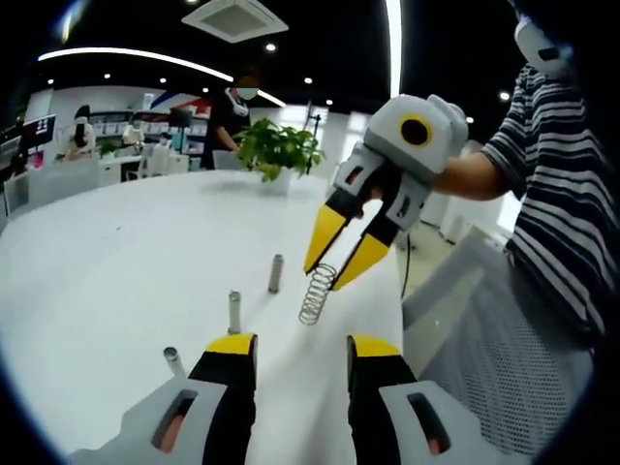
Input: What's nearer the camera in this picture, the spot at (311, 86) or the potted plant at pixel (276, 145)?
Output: The potted plant at pixel (276, 145)
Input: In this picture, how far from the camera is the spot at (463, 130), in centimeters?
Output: 12 cm
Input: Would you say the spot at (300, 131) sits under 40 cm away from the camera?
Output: No
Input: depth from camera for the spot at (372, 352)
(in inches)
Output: 3 in
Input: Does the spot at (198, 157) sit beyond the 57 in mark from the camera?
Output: Yes
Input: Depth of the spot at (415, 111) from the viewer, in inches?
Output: 5 in
